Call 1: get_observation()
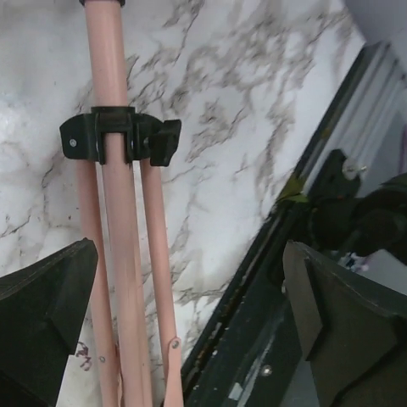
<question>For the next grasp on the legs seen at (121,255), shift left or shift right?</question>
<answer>left</answer>
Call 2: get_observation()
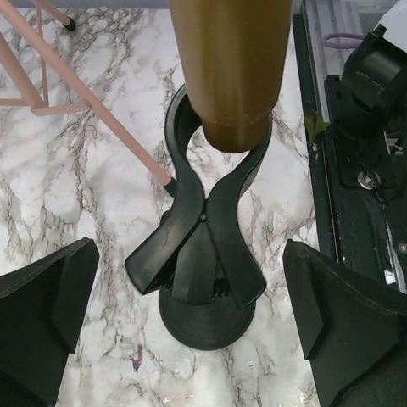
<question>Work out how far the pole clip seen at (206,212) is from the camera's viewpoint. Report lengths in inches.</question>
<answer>~5.0 inches</answer>
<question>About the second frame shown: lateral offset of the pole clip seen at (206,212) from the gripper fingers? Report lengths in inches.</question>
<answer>right: 0.3 inches</answer>
